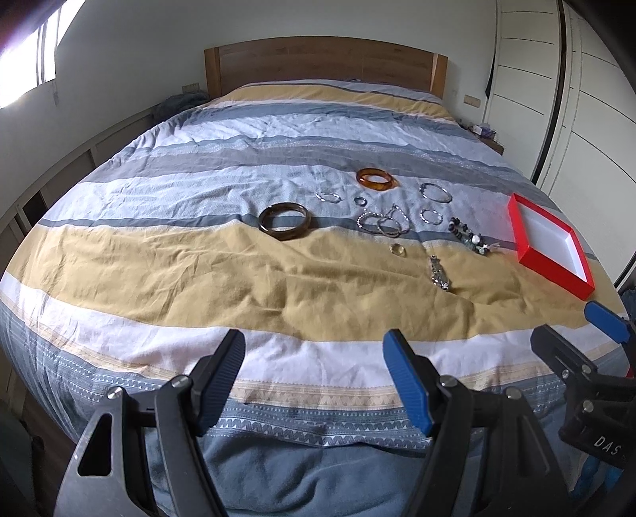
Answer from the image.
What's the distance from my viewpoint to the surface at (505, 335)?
21.9 cm

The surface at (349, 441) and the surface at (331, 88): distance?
160.9 cm

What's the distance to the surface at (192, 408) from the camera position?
6.2 cm

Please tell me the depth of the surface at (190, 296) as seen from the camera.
25.1 cm

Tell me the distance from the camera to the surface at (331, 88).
119.6 cm

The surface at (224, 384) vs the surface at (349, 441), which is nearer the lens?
the surface at (224, 384)

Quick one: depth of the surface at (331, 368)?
19.8 cm

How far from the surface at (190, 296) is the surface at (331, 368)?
17.3 cm

